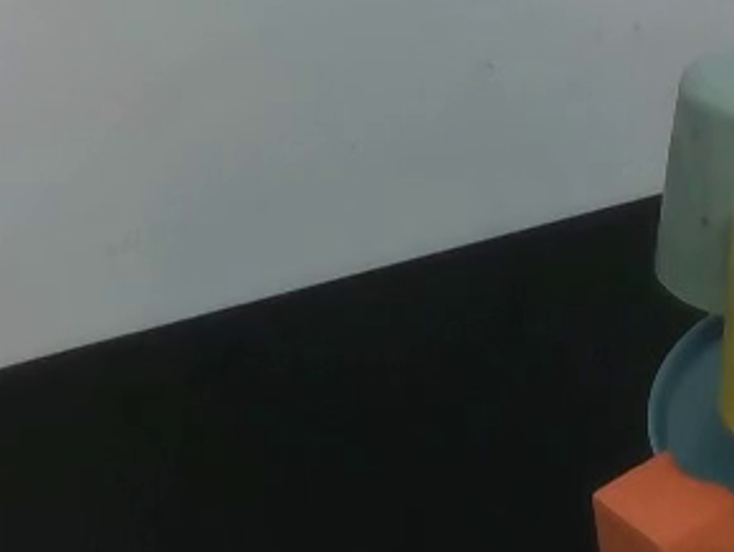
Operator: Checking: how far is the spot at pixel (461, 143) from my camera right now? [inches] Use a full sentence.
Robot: Looking through the camera, the spot at pixel (461, 143) is about 29.5 inches away.
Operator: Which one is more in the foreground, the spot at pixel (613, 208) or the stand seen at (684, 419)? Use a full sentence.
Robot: Of the two, the spot at pixel (613, 208) and the stand seen at (684, 419), the one nearest the camera is the stand seen at (684, 419).
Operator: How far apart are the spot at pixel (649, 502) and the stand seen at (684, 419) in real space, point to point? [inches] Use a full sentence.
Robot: The actual distance between the spot at pixel (649, 502) and the stand seen at (684, 419) is close to 2.9 inches.
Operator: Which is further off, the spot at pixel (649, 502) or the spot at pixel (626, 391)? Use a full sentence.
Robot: Of the spot at pixel (649, 502) and the spot at pixel (626, 391), the one with the larger depth is the spot at pixel (626, 391).
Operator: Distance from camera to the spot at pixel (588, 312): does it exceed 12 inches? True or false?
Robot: true
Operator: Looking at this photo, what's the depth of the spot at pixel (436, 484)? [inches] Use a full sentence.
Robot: Looking through the camera, the spot at pixel (436, 484) is about 24.6 inches away.
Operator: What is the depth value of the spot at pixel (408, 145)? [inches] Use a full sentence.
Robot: In this image, the depth of the spot at pixel (408, 145) is roughly 29.2 inches.
